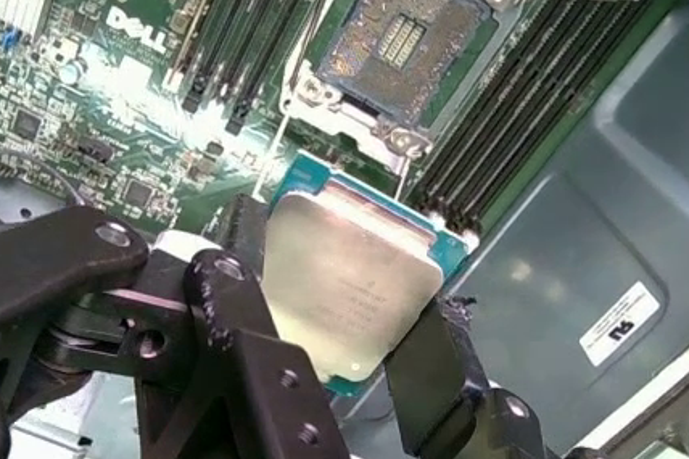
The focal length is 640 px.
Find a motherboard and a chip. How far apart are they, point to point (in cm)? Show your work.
Motherboard: pixel (163, 65), depth ≈ 27.7 cm
Chip: pixel (414, 20), depth ≈ 26.3 cm
Difference across the image ≈ 10.8 cm
Depth difference = 27.7 − 26.3 = 1.4 cm
Distance = √(difference across the image² + depth difference²) = √(10.8² + 1.4²) = 10.9 cm
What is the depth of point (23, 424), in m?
0.294
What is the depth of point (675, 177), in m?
0.226
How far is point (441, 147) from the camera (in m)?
0.297
